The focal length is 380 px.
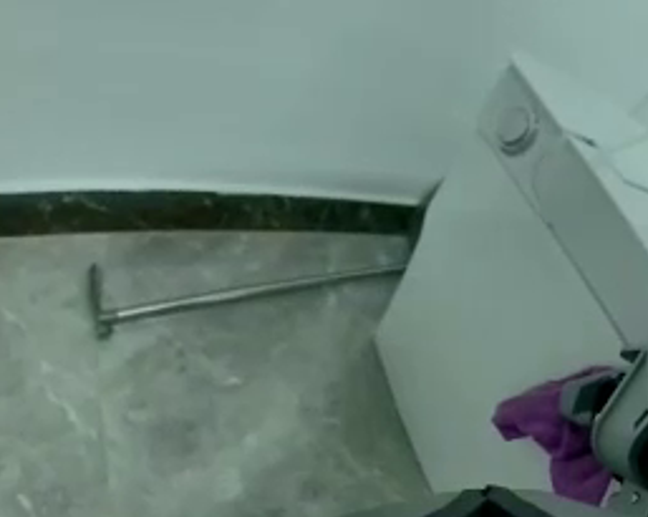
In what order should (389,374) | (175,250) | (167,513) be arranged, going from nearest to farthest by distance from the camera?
(167,513) → (389,374) → (175,250)

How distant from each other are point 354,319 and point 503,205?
0.420 metres

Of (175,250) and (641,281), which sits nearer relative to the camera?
(641,281)

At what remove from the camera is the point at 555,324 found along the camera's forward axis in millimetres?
296

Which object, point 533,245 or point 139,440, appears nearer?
point 533,245

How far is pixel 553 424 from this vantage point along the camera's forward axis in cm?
22.6

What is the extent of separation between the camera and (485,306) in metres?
0.394

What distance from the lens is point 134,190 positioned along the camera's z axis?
65.9 cm

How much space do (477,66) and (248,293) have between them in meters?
0.553

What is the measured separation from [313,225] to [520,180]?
540 millimetres

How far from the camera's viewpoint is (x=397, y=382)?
61.4 cm

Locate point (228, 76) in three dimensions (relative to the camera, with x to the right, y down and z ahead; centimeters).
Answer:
(-14.5, -25.3, 55.4)

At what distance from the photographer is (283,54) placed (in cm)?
54.1

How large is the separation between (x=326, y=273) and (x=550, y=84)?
0.528 metres

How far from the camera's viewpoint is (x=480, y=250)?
15.66 inches

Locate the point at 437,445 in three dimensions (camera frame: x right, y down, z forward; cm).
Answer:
(15.3, 27.7, 50.9)

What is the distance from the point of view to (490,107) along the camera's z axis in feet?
1.207

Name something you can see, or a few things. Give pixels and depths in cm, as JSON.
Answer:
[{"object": "toilet", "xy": [485, 286], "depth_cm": 39.2}, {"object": "cloth", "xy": [550, 422], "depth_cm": 22.9}]
